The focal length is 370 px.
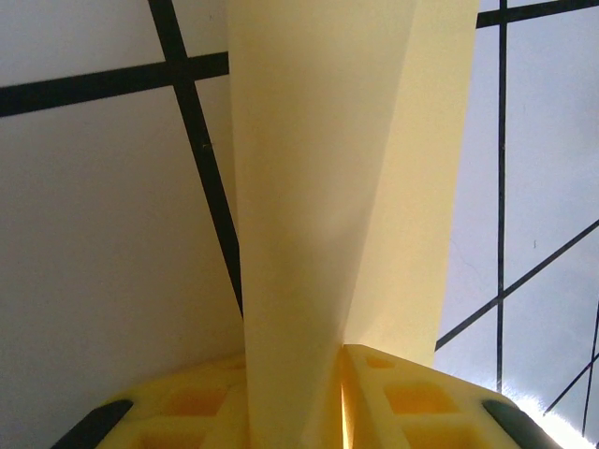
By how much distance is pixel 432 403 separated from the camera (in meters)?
0.070

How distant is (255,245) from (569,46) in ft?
0.457

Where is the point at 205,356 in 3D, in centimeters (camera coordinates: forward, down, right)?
(8.1, 2.9, -2.0)

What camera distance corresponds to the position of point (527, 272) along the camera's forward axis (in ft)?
0.508

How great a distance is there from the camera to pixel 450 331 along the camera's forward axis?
0.133 m

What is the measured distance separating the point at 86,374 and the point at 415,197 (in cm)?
8.9

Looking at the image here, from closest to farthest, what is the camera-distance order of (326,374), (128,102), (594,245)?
(128,102), (326,374), (594,245)

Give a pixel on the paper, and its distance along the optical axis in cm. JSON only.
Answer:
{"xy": [346, 187], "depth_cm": 8.6}

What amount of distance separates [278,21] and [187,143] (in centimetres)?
2.9

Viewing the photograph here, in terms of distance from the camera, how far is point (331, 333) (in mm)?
87

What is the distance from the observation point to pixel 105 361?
0.070m

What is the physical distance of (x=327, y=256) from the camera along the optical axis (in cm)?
8.4

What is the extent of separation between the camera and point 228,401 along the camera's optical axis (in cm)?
6.4

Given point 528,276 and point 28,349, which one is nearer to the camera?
point 28,349

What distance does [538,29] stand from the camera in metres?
0.121

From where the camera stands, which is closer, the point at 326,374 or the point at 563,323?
the point at 326,374

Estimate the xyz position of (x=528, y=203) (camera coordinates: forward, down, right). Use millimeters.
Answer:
(142, -9, 89)

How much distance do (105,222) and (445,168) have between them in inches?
3.61
